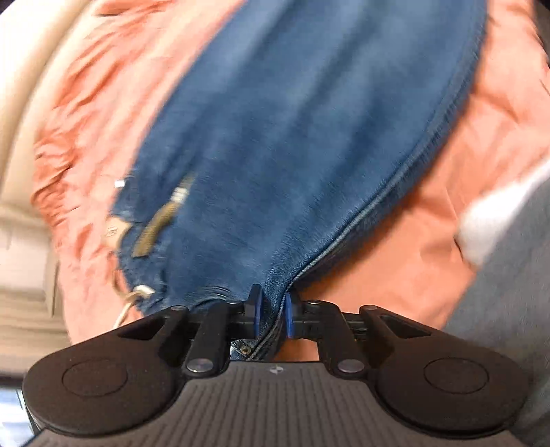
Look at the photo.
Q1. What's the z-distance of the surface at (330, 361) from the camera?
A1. 6.2 cm

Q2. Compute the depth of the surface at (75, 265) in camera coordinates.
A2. 40.9 cm

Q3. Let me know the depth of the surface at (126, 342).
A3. 6.3 cm

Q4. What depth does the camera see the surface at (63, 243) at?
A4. 54.7 cm

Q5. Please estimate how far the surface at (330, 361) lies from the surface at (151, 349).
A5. 5.1 cm

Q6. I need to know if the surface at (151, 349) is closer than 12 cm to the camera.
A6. Yes

